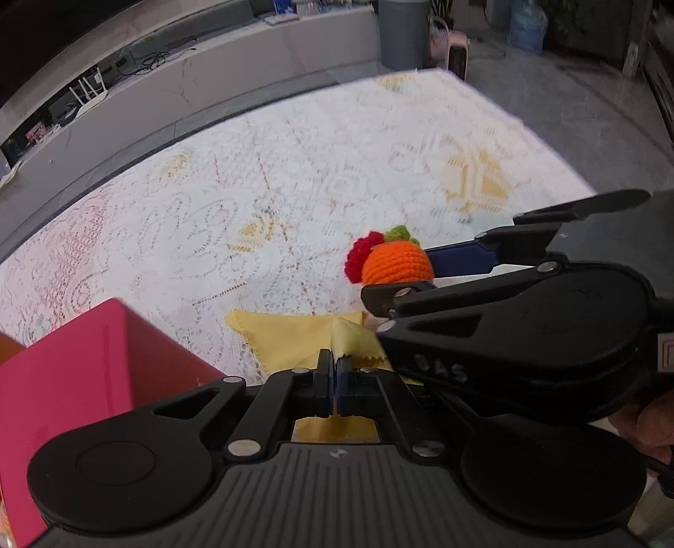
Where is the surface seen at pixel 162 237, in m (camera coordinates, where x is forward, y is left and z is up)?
(0.270, 0.167, 0.045)

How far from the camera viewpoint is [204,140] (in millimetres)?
353

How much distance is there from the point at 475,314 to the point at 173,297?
229 mm

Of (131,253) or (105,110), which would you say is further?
(105,110)

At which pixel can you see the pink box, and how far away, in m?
(84, 371), 0.082 m

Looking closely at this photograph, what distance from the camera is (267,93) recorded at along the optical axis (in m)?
1.24

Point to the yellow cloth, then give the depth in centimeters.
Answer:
(290,335), 20.4 centimeters

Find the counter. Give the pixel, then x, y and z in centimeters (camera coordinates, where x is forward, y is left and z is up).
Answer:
[295, 169], at (29.0, 4.0, 11.1)

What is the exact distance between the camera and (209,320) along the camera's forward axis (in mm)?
219

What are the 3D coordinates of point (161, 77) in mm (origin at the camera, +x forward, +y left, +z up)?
(1030, 788, 931)

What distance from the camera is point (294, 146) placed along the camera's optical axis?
1.025ft

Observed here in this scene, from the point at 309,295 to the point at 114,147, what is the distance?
162.3 centimetres

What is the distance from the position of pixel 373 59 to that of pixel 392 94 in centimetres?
132.2

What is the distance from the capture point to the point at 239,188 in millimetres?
288

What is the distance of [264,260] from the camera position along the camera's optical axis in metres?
0.24

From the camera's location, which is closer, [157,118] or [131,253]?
[131,253]

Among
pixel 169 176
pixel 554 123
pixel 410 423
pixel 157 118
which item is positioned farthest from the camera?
pixel 157 118

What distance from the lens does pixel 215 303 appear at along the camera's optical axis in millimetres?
226

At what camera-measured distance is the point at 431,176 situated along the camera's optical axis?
0.872 ft

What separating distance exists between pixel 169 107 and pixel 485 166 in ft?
4.89
